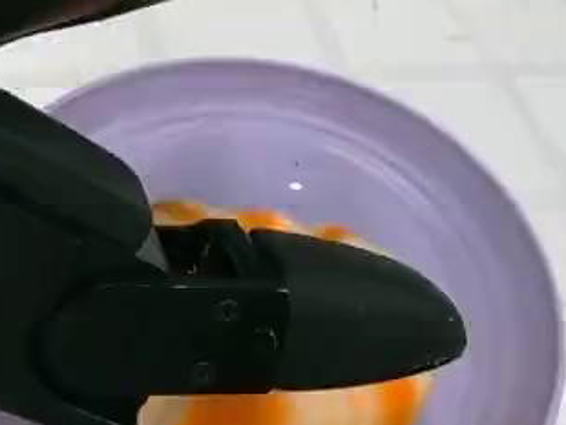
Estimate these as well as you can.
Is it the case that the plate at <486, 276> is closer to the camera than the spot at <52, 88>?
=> yep
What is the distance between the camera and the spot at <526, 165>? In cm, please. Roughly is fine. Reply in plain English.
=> Along the camera's viewing axis, the spot at <526, 165> is 34 centimeters out.
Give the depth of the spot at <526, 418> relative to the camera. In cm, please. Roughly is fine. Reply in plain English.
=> From the lens, the spot at <526, 418> is about 23 centimeters away.
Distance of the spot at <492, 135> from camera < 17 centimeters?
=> nope
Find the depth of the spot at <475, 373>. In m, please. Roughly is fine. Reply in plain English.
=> The distance from the camera to the spot at <475, 373> is 0.25 meters.
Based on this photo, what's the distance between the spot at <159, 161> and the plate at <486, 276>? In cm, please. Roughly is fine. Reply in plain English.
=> The straight-line distance between the spot at <159, 161> and the plate at <486, 276> is 13 centimeters.
